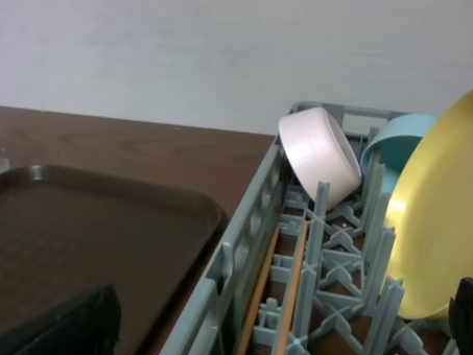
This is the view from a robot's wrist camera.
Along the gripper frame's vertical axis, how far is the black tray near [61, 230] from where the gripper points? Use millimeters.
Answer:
It's 122 mm down in the gripper's frame.
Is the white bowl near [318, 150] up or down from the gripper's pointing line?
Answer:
Go down.
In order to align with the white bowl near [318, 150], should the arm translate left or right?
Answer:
right
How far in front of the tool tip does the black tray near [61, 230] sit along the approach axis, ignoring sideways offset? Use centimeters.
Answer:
24 cm.
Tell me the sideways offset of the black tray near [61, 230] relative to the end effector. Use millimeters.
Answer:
Best guess: 237 mm to the left.
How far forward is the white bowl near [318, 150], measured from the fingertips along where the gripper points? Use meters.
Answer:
0.26 m forward.
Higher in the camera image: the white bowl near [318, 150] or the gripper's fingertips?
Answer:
In the camera image, the white bowl near [318, 150] appears higher than the gripper's fingertips.
